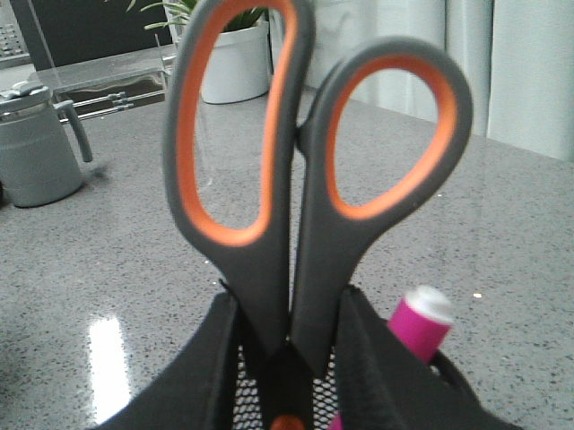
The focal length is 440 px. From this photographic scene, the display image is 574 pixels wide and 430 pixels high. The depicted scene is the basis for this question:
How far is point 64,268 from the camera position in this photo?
40.0cm

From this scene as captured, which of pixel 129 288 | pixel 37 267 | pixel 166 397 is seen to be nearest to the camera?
pixel 166 397

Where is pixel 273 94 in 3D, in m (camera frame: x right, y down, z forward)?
(-0.004, -0.027, 0.109)

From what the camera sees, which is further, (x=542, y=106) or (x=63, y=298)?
(x=542, y=106)

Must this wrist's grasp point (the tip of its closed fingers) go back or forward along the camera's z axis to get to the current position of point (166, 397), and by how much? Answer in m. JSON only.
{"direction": "back", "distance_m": 0.047}

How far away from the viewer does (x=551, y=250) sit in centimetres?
32.1

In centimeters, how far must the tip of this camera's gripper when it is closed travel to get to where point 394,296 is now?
19.8

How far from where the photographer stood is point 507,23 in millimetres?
453

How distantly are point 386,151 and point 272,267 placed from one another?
45.0cm

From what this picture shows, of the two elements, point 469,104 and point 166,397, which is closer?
point 166,397

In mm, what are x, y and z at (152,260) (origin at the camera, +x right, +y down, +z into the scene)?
(-122, 48, 390)

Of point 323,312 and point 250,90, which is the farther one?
point 250,90

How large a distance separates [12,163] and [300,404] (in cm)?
51.6

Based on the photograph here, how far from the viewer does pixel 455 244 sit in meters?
0.344

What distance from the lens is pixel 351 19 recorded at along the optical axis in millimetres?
718

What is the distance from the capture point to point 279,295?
0.367 feet

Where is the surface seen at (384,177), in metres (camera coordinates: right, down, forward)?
(0.101, -0.030, 0.472)

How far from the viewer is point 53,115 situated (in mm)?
530

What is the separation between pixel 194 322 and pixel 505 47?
41.4 centimetres

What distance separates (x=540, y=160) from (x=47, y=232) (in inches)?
20.46

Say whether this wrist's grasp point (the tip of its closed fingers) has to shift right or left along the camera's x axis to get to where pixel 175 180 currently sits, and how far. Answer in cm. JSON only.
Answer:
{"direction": "left", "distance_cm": 3.0}

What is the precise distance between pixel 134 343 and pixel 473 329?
0.708 ft

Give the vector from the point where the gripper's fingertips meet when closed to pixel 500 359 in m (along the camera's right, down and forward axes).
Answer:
(0.114, 0.052, 0.124)

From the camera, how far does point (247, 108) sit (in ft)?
2.751

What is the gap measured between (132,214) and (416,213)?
0.981ft

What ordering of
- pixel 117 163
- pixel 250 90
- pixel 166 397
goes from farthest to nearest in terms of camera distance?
pixel 250 90 → pixel 117 163 → pixel 166 397

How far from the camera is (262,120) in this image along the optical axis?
0.750 meters
